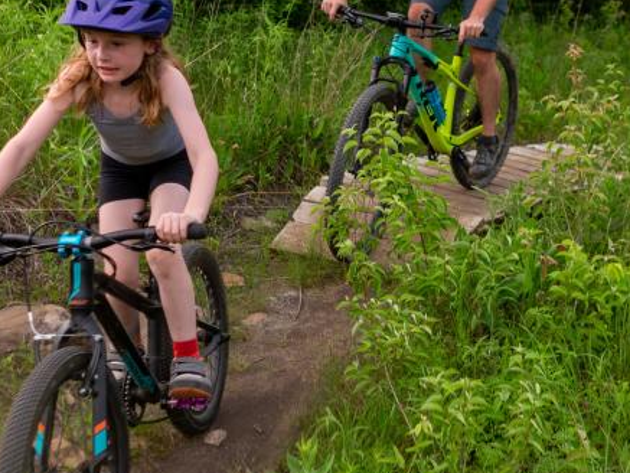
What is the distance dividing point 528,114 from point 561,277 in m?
4.41

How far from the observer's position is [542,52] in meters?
9.77

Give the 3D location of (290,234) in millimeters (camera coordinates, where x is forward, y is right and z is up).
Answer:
(5583, -139, 17)

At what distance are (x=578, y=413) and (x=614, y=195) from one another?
5.74 feet

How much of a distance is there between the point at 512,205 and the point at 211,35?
3.52 metres

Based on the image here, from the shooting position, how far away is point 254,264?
5493 millimetres

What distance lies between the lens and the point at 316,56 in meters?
7.53

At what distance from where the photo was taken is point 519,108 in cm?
823

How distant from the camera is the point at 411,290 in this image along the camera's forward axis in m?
4.17

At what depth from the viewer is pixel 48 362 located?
2.80 m

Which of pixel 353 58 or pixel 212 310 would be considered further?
pixel 353 58

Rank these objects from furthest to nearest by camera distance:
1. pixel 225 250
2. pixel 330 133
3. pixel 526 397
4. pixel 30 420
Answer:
pixel 330 133 > pixel 225 250 > pixel 526 397 > pixel 30 420

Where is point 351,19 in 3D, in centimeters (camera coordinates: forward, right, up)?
(524, 21, 124)

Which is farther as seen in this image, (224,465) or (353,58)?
(353,58)

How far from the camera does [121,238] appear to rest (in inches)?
110

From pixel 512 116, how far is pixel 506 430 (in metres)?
3.87

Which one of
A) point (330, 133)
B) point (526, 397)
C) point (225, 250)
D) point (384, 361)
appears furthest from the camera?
point (330, 133)

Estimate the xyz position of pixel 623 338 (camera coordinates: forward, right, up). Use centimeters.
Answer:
(390, 132, -43)

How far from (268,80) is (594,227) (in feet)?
9.51

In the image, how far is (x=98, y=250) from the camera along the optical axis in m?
2.98

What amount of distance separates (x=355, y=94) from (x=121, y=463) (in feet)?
15.2

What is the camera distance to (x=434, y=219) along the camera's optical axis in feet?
13.8

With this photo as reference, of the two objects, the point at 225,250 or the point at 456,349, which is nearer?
the point at 456,349
